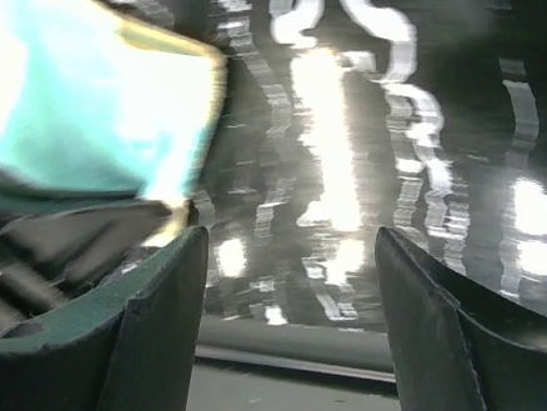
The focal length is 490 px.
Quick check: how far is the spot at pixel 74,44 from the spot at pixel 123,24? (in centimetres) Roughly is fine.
Approximately 4 centimetres.
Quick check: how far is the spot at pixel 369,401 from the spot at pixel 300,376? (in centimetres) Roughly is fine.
Approximately 5 centimetres.
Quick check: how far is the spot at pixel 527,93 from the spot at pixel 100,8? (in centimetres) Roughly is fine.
Approximately 24 centimetres.
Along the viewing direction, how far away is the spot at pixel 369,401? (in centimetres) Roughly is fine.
It's 31 centimetres away.
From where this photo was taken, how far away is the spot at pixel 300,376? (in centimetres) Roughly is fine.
That's 33 centimetres.
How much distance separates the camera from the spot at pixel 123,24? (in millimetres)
Close to 285 millimetres.
